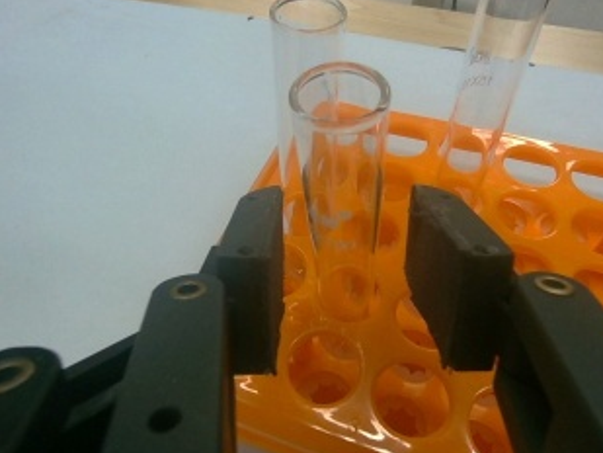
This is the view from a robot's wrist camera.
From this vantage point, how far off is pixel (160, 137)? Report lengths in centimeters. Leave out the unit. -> 23.6
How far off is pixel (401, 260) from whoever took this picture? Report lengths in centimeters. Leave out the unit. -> 12.3
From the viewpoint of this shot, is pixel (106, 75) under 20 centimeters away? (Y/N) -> N.
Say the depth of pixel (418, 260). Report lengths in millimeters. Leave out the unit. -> 92
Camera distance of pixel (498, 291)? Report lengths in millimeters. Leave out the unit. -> 74
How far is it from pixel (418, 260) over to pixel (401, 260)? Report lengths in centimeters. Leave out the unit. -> 3.1
